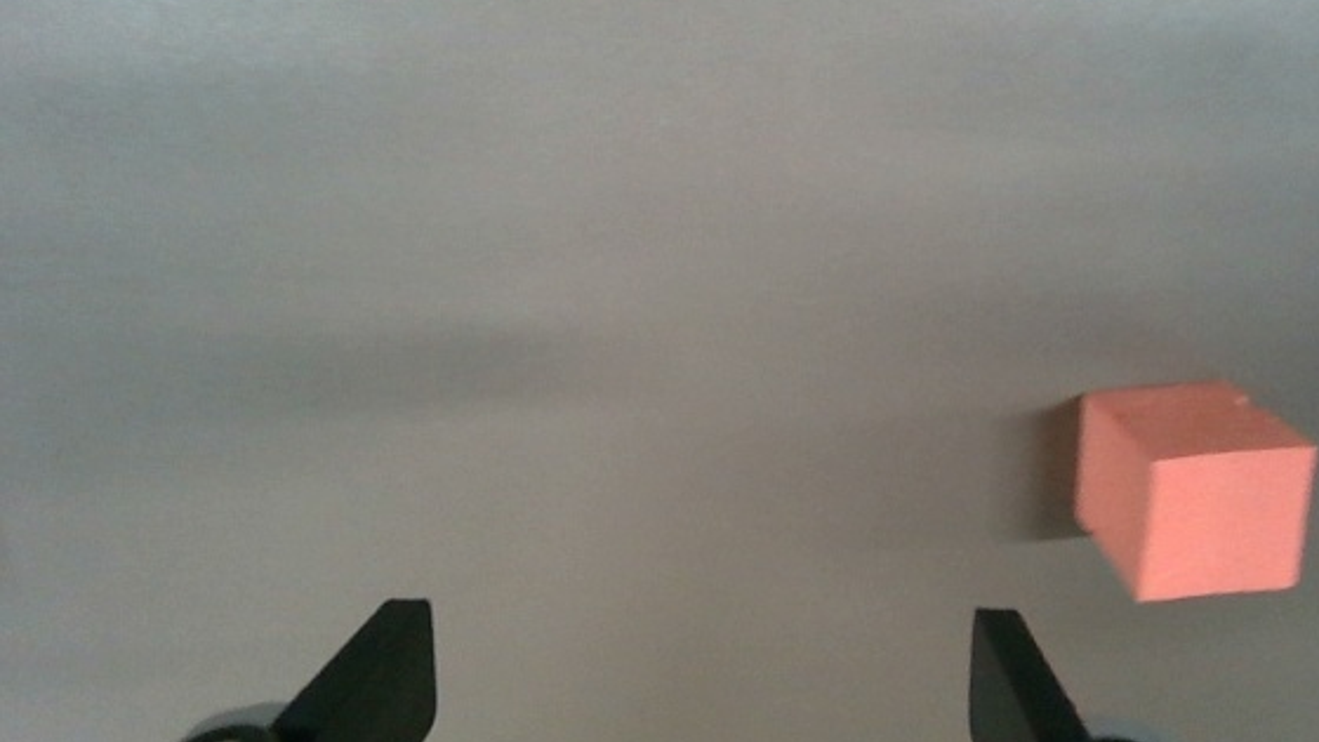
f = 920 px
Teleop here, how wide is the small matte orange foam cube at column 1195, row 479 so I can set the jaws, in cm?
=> 8.5
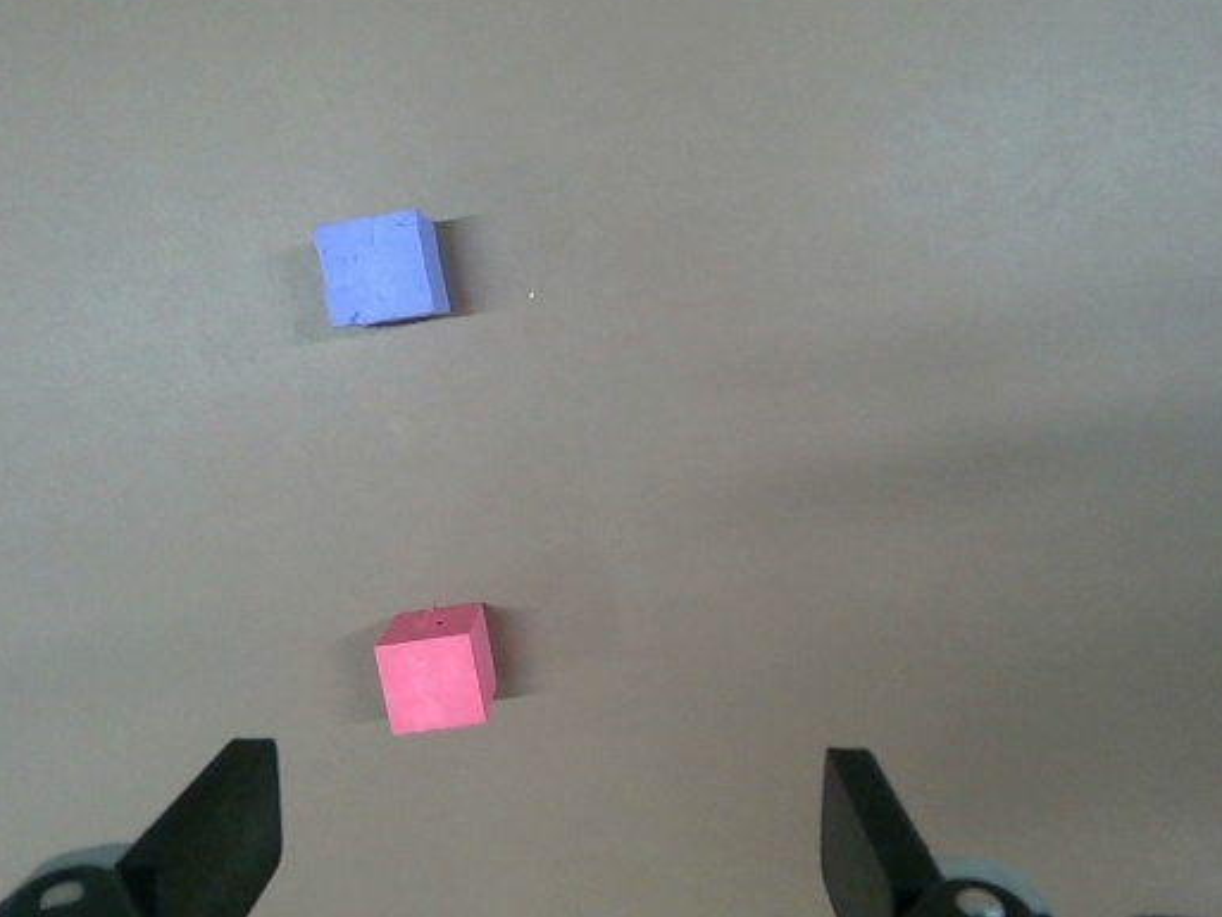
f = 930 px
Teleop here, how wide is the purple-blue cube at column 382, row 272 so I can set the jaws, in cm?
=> 6.7
